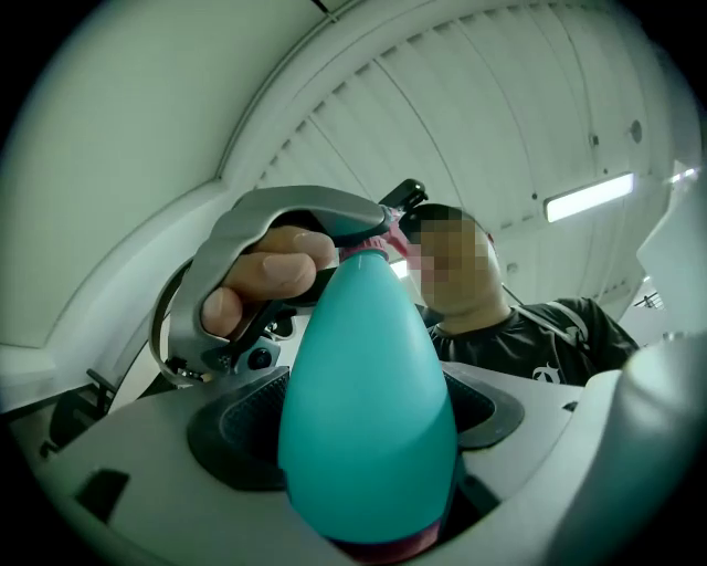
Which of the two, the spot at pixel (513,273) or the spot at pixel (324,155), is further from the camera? spot at pixel (513,273)
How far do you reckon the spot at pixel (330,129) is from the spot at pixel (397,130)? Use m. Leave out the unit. 0.57
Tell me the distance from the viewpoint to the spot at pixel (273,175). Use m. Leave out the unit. 1.52
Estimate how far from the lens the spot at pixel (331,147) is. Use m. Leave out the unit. 1.25
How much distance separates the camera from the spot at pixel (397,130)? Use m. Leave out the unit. 1.04
